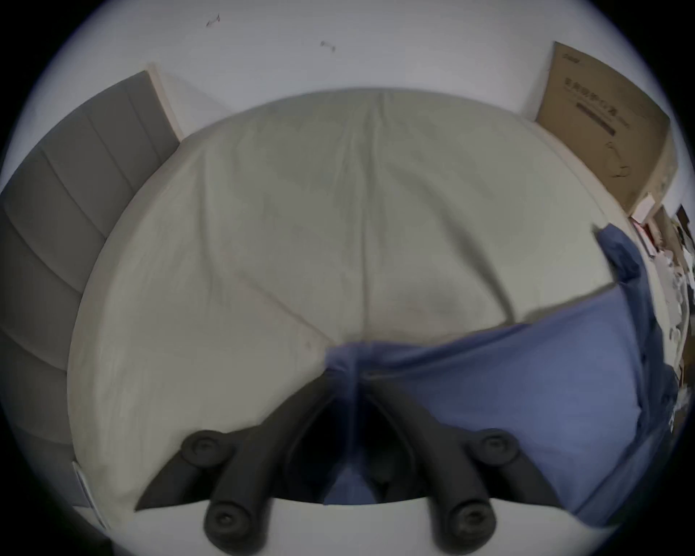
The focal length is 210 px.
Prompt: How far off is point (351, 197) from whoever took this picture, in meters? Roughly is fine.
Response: 0.18 m

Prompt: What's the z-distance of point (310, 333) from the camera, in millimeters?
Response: 121 mm

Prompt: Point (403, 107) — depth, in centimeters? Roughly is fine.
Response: 33 cm

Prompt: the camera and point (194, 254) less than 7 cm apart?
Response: No

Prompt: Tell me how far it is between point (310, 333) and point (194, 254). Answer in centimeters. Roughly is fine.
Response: 14 cm

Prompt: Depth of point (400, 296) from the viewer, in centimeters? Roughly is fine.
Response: 13 cm

